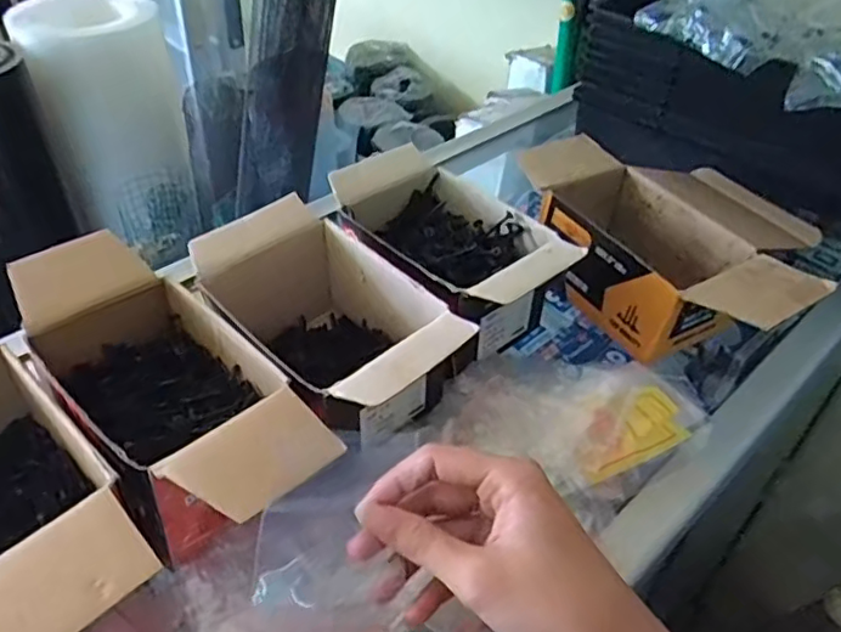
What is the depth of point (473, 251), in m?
0.427
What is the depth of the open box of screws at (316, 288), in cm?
40.8
